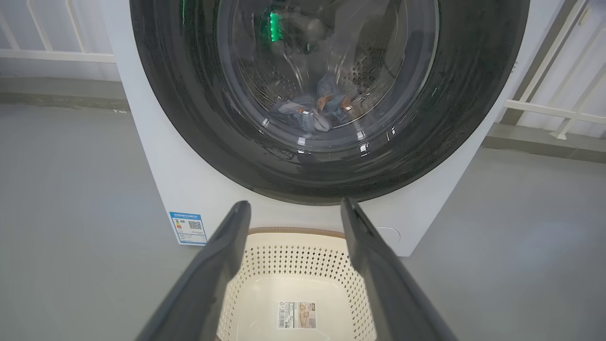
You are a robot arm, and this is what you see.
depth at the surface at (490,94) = 288 millimeters
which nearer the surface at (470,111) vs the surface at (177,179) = The surface at (470,111)
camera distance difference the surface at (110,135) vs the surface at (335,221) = 310 millimeters
